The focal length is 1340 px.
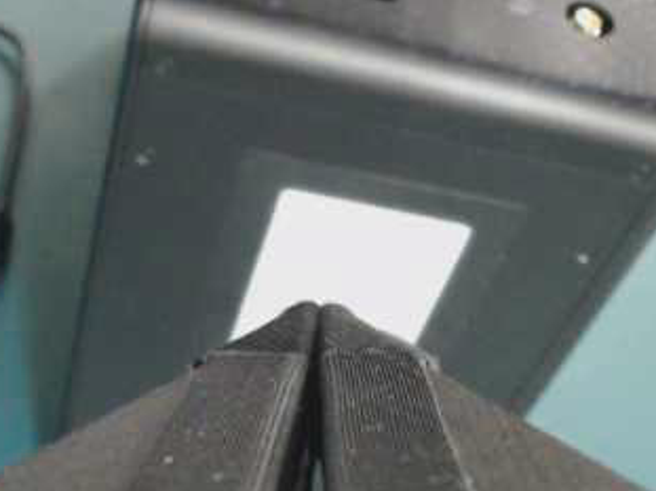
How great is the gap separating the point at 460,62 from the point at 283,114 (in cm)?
3.6

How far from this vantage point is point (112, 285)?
0.309 meters

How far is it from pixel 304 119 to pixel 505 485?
0.178 m

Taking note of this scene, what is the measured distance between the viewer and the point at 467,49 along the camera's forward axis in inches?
10.28

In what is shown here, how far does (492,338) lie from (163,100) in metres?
0.104

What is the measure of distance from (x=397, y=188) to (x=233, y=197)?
0.035 m

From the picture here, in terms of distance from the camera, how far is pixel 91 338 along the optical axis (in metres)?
0.325

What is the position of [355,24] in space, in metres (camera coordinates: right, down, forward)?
(0.005, -0.042, 0.257)

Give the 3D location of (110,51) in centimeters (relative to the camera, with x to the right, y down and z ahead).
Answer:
(-8.2, -7.3, 51.3)

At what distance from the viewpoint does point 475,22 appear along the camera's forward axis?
0.266m

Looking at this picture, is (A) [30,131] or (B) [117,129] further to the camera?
(A) [30,131]

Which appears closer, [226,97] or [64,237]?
[226,97]

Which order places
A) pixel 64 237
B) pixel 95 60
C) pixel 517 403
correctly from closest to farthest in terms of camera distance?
pixel 517 403
pixel 64 237
pixel 95 60

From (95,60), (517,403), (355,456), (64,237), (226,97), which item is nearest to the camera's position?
(355,456)

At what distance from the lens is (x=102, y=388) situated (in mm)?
341

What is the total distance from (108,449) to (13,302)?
1.122ft

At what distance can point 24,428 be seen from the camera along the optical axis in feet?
1.334

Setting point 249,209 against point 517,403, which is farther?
point 517,403

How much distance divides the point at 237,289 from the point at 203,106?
0.058 m

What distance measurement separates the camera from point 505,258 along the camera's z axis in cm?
29.5

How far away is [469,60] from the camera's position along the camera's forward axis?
261 millimetres

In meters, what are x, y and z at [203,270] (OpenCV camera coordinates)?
(-0.028, 0.006, 0.303)

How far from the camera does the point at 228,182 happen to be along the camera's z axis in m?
0.280
